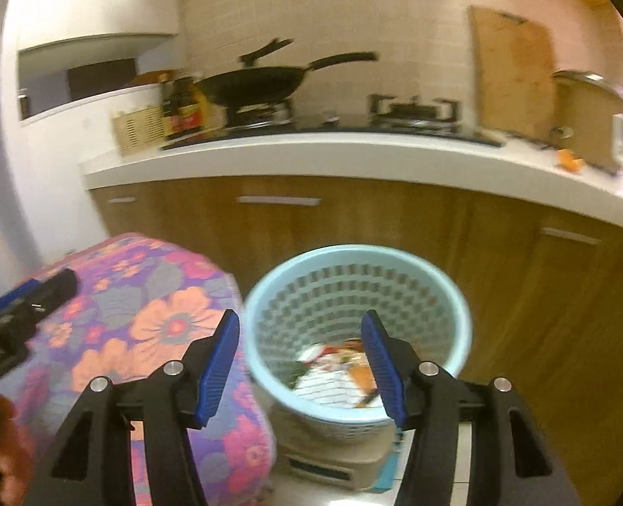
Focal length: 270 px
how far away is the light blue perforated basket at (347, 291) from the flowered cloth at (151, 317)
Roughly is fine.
31 centimeters

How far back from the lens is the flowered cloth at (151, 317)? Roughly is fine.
23 centimeters

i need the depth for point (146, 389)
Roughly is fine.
6 centimeters

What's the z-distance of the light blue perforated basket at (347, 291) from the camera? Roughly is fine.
44 centimeters

